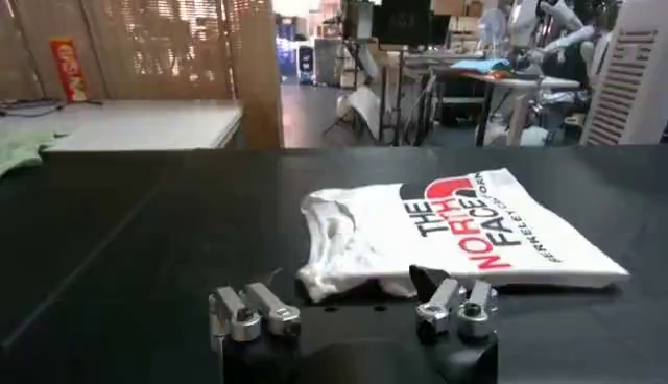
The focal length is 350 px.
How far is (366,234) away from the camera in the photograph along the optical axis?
40.0cm

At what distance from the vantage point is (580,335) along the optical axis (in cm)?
30.2

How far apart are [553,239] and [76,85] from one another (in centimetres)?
144.2

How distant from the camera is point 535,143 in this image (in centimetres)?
295.3

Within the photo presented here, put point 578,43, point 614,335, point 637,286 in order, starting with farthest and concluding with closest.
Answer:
point 578,43, point 637,286, point 614,335

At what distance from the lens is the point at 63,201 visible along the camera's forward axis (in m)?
0.530

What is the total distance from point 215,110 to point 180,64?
1.036 feet

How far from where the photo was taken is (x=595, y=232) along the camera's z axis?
0.458 metres

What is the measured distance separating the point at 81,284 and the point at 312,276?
0.802 feet

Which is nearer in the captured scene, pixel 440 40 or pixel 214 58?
pixel 214 58

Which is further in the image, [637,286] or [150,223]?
[150,223]

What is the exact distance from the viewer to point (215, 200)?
53.5 centimetres

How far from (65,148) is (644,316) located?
1014mm

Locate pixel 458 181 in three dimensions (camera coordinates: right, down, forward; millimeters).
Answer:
(189, -17, 512)

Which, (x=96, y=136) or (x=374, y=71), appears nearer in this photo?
(x=96, y=136)

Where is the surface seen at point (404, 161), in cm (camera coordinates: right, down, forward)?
(14.7, -6.3, 69.5)

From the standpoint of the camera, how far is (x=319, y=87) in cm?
662.5

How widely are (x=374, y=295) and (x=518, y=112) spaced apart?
6.221 ft

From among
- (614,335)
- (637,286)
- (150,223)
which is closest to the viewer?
(614,335)

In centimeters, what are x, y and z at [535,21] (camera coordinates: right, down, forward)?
(164.0, -137.0, 274.1)

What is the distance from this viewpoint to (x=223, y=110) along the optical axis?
3.736 ft

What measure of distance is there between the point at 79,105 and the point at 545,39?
10.747 feet

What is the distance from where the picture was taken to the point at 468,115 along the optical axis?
4221mm
